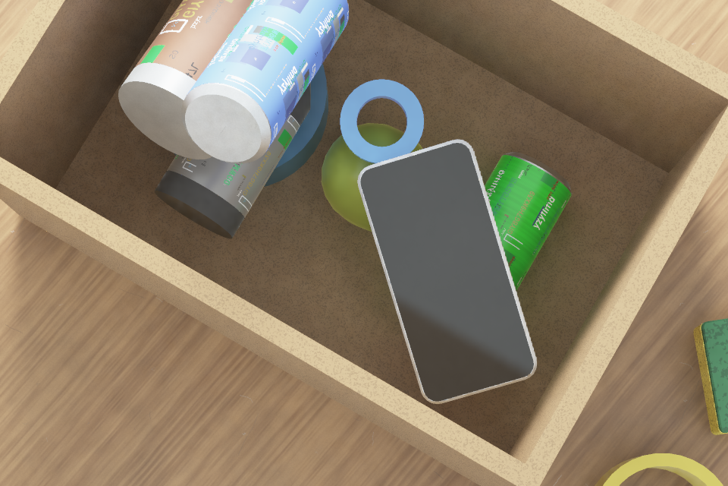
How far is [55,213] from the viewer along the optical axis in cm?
102.1

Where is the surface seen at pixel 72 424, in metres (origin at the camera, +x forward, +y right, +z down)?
(1.222, -0.195, 0.121)

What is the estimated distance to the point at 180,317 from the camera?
48.54 inches

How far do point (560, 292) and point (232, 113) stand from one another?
334 mm

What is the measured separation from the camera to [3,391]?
1226 millimetres

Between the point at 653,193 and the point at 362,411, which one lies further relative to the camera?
the point at 653,193

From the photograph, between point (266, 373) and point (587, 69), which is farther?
point (266, 373)

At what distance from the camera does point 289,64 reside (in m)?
1.01

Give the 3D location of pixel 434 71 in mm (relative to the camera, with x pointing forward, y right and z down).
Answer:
(1254, 48, -117)

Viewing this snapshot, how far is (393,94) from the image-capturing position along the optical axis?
1.15 m

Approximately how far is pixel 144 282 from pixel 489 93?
0.27 m

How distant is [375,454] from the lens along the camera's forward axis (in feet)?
4.00

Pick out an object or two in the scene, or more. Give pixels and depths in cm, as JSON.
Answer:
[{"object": "can", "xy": [260, 76], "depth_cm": 99.4}]

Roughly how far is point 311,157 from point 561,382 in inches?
10.17

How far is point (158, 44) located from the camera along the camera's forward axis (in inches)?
42.80

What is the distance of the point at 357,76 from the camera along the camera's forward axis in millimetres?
1254

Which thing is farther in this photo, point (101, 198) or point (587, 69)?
point (101, 198)

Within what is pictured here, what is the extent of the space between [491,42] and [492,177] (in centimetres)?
8.9
